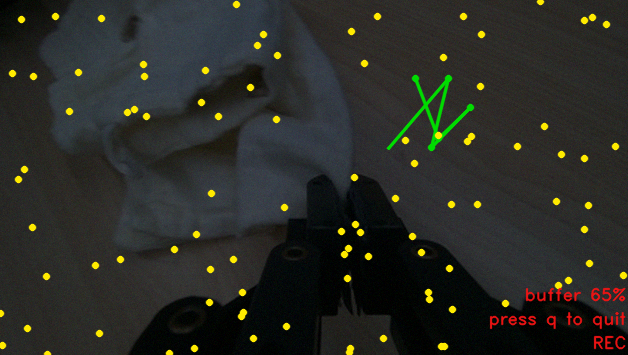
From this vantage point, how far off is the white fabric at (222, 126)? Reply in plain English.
Depth: 127 mm.
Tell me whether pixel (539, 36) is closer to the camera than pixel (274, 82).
no
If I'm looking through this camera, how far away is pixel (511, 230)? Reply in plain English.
Looks like 122 mm.
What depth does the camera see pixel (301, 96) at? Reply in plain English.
Estimated at 137 mm.
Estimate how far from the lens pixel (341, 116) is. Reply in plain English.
I'd say 125 mm.
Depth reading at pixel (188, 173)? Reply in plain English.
141 mm.
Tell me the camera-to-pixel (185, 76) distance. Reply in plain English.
Estimated at 126 mm.
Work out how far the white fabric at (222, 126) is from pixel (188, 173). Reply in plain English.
Roughly 30 mm.
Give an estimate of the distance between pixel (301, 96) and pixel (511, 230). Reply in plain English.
I get 99 mm.
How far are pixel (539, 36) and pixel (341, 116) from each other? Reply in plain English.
Roughly 126 mm.
